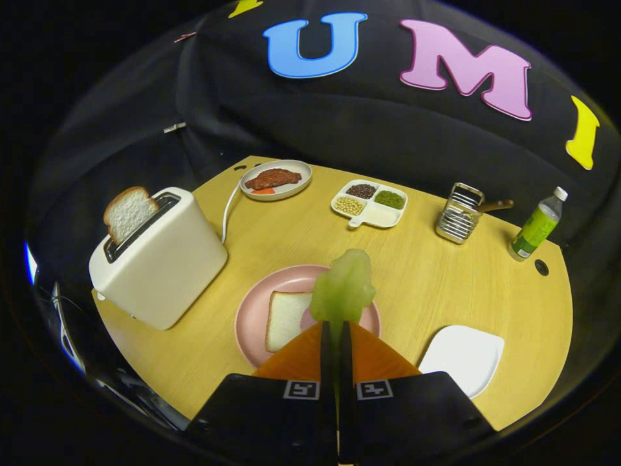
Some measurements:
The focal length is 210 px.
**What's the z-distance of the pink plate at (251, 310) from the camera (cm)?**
29.1cm.

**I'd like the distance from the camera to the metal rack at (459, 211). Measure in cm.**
34.6cm.

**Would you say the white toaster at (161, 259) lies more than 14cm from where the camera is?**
Yes.

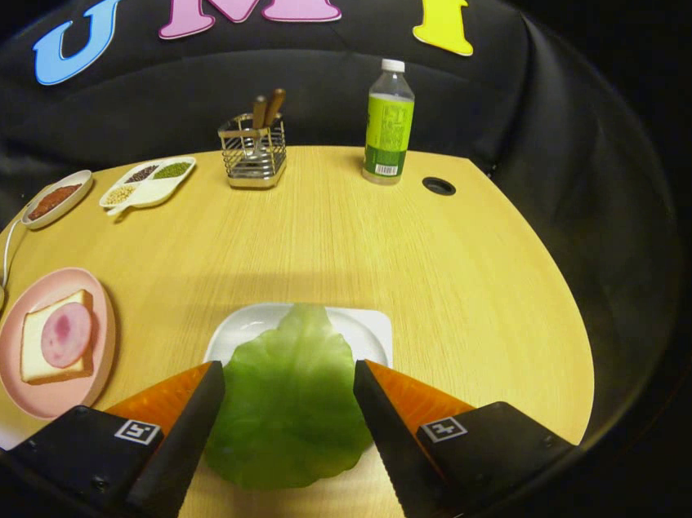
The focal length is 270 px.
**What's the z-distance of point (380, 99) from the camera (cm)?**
27.9cm.

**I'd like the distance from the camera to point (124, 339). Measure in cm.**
17.3cm.

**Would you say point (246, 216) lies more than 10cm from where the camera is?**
Yes.

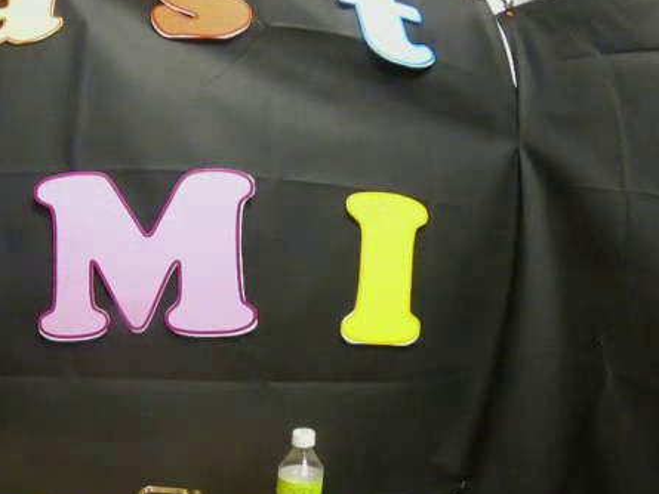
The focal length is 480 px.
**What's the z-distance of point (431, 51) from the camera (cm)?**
102.8cm.

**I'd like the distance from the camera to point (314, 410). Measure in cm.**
83.6cm.

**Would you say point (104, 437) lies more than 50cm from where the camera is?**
Yes.

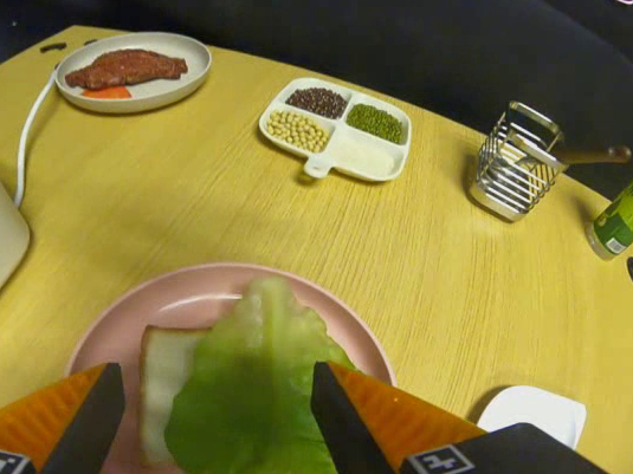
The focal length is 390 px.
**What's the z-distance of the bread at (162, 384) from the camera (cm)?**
19.8cm.

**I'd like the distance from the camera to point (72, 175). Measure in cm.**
31.3cm.

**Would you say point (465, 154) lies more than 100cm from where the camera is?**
No.

